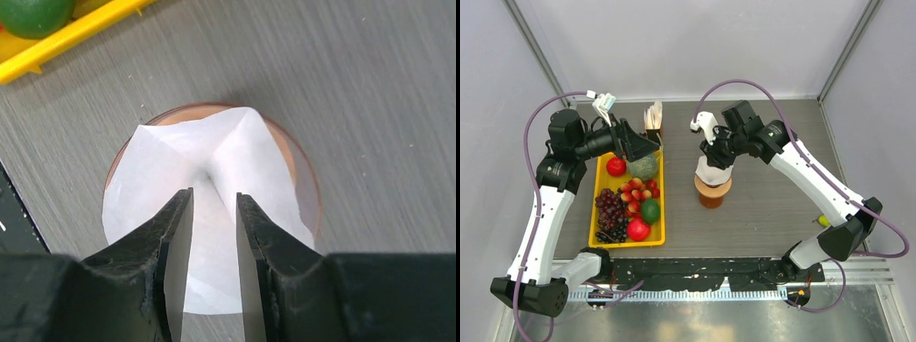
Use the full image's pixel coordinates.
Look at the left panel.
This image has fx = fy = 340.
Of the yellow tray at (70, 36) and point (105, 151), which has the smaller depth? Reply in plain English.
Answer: From the camera's viewpoint, the closer of the yellow tray at (70, 36) and point (105, 151) is the yellow tray at (70, 36).
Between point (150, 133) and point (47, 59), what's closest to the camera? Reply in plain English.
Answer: Of point (150, 133) and point (47, 59), the lower depth value goes to point (150, 133).
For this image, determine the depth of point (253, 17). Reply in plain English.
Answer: Measured from the camera, point (253, 17) is 36.7 cm away.
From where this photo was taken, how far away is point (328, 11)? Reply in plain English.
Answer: From where the picture was taken, point (328, 11) is about 37.1 cm away.
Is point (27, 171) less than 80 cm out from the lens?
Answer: yes
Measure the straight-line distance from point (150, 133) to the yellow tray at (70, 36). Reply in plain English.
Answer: The actual distance between point (150, 133) and the yellow tray at (70, 36) is close to 19.9 cm.
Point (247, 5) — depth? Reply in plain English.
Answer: Looking through the camera, point (247, 5) is about 36.5 cm away.
